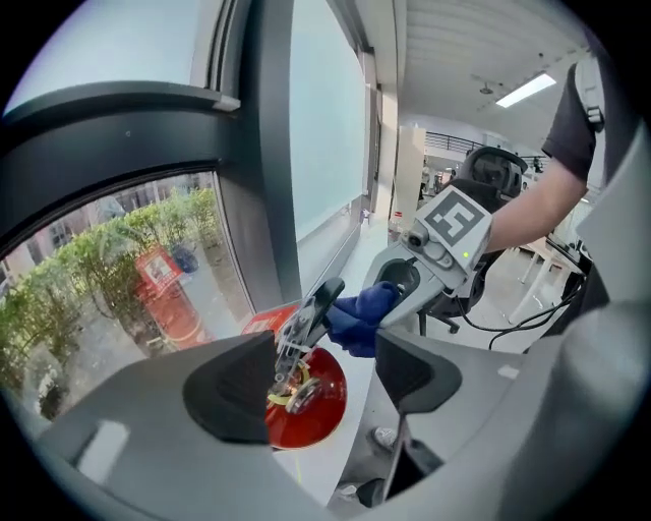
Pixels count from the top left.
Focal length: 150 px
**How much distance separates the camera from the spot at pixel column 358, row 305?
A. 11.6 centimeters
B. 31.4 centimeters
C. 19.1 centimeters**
C.

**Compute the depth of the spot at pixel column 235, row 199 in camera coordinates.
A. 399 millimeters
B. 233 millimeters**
B.

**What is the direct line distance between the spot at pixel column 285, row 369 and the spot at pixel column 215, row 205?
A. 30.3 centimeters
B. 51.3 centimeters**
A.

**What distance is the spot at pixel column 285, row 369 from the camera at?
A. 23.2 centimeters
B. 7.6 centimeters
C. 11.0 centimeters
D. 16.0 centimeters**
C.

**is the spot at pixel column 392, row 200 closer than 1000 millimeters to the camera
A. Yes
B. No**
B.

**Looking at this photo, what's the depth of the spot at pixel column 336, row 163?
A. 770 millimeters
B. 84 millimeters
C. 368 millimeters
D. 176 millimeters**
A.

